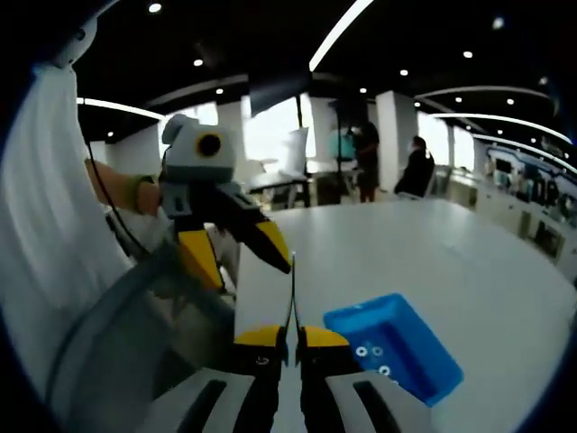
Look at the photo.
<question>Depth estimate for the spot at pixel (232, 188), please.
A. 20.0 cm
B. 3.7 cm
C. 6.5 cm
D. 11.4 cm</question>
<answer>A. 20.0 cm</answer>
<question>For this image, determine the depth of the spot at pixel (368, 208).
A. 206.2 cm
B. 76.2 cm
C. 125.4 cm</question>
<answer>B. 76.2 cm</answer>
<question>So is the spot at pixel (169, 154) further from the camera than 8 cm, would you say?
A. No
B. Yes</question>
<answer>B. Yes</answer>
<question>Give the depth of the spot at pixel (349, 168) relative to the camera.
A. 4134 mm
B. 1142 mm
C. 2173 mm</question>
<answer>C. 2173 mm</answer>
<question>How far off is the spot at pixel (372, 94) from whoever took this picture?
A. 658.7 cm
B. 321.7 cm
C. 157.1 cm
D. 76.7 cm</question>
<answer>B. 321.7 cm</answer>
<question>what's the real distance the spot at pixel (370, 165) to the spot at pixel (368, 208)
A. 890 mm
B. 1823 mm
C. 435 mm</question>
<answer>B. 1823 mm</answer>
